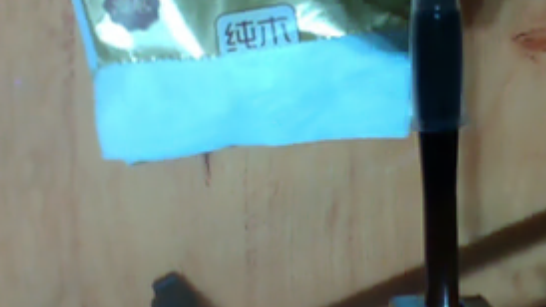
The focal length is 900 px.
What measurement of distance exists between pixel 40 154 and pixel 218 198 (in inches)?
3.23

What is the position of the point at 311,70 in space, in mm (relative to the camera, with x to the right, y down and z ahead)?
(14, -29, 312)

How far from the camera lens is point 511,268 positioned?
0.448 metres

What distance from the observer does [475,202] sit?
1.389 feet

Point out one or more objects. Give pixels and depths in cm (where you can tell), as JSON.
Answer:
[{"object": "yellowish wrapped block", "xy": [236, 8], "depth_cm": 30.2}, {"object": "brush", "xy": [435, 48]}]

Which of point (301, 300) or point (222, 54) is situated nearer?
point (222, 54)

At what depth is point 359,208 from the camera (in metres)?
0.424

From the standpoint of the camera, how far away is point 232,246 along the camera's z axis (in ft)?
1.435

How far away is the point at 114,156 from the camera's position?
1.119ft

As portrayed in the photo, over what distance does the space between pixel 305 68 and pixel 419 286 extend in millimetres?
175

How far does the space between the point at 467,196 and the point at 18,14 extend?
0.215 meters

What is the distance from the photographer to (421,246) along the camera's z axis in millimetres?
426

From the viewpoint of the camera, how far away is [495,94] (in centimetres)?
38.8

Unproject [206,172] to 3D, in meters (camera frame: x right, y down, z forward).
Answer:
(-0.030, 0.009, 0.411)

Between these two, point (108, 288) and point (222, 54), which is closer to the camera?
point (222, 54)

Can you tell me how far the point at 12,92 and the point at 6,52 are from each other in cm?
1.9

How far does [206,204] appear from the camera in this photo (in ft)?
1.384

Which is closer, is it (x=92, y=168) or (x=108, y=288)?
(x=92, y=168)
